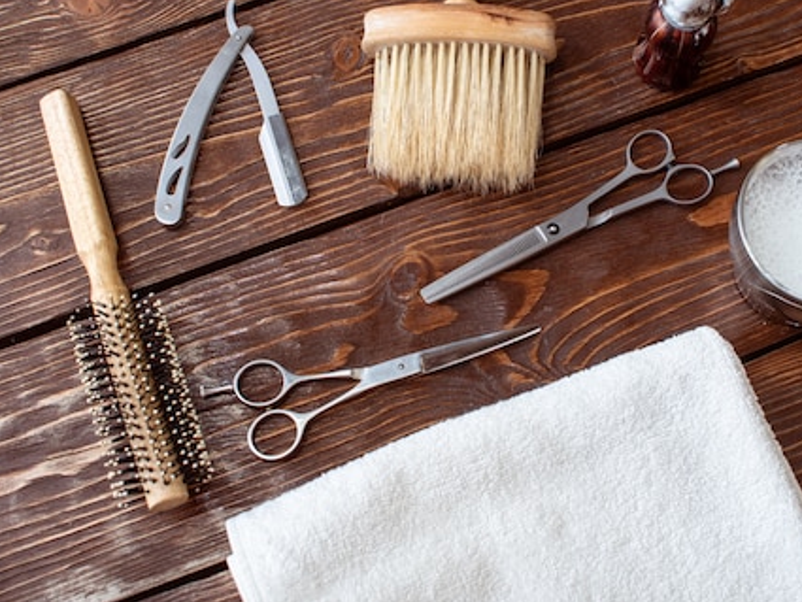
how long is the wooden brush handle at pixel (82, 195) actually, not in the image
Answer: Around 4.3 inches
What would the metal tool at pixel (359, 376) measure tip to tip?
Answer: Around 6.6 inches
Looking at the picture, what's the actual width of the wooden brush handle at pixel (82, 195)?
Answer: Around 0.7 inches
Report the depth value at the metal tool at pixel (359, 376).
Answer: Around 26.4 inches
